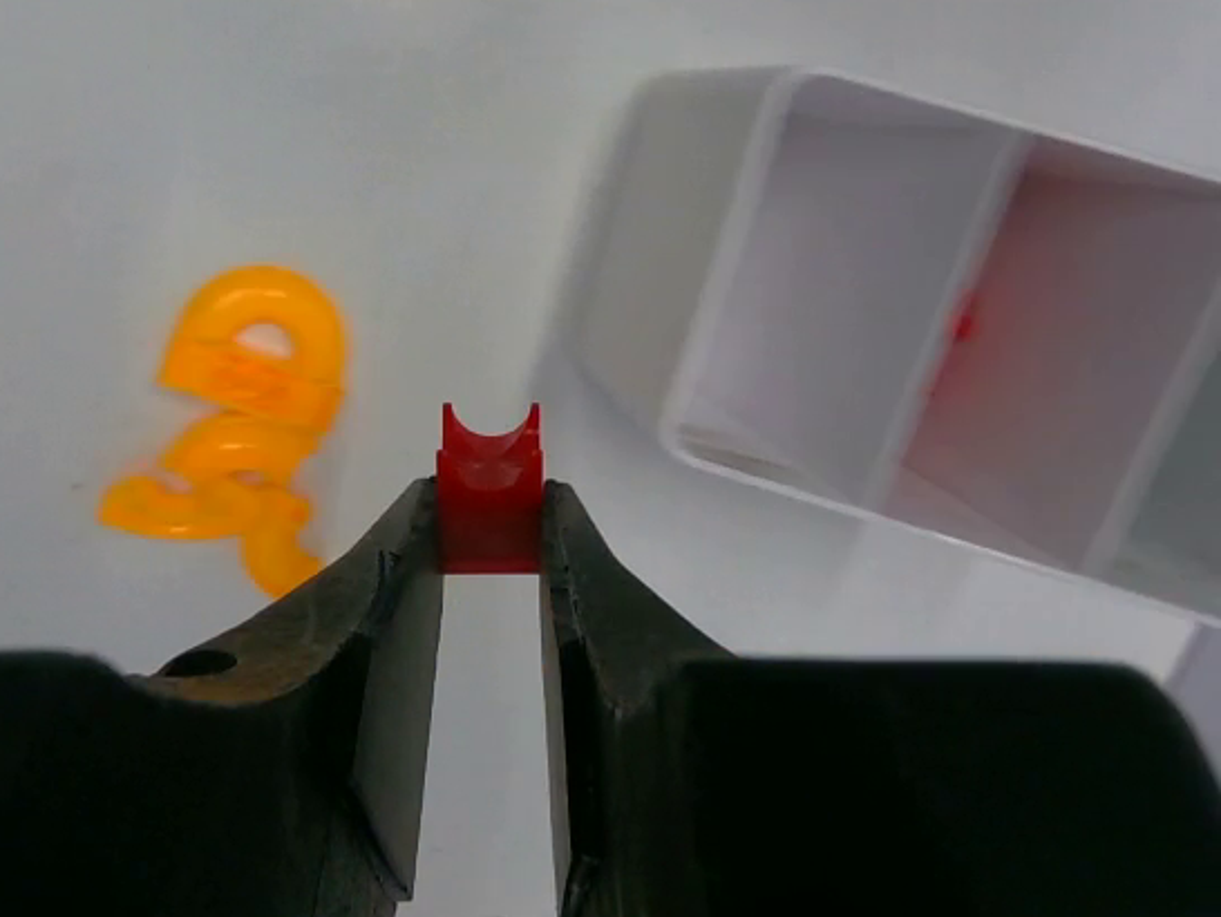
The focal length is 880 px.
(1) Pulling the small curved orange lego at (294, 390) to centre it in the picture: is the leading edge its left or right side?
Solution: right
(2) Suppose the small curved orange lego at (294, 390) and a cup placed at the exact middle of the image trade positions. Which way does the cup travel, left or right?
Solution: left
